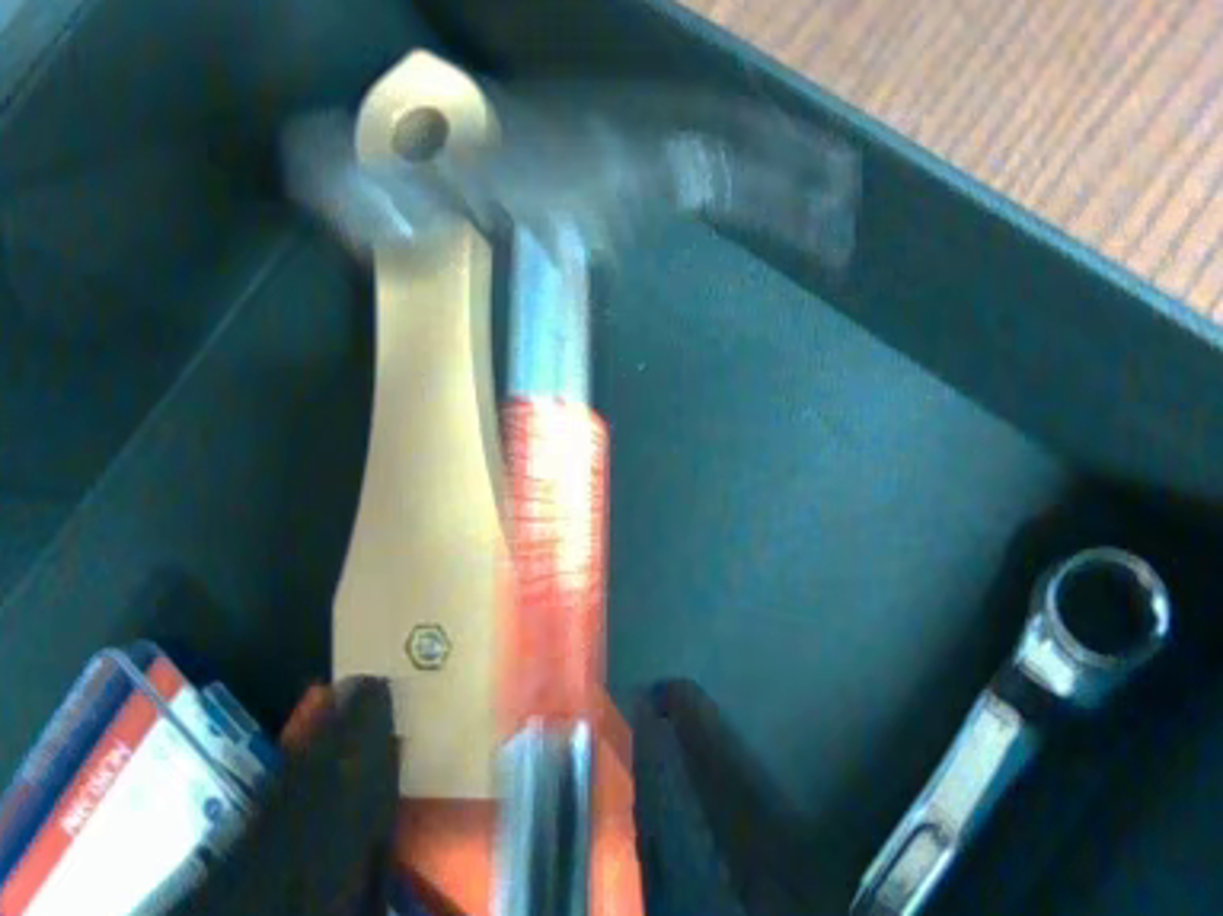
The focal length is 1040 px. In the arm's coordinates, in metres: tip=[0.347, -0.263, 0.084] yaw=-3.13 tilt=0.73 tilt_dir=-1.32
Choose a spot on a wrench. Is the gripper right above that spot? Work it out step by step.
Wrench: at (1100, 617)
Where the gripper would land: (619, 688)
Error right in the image ≈ 0.074 m
Error up in the image ≈ 0.012 m
Image right, in the arm's axes = (cos(yaw), sin(yaw)) = (cos(-3.13), sin(-3.13)) = (-1.000, -0.012)
Image up, in the arm's axes = (-sin(yaw), cos(yaw)) = (0.012, -1.000)
Move = error right × image right + error up × image up = 0.074 × (-1.000, -0.012) + 0.012 × (0.012, -1.000) = (-0.074, -0.013) m
Goal = tip + move = (0.347, -0.263) + (-0.074, -0.013) = (0.273, -0.276) m
Distance to move = √((-0.074)² + (-0.013)²) = 0.075 m
Lined up (within 0.02 m)? 0.075 ≥ 0.02, so no
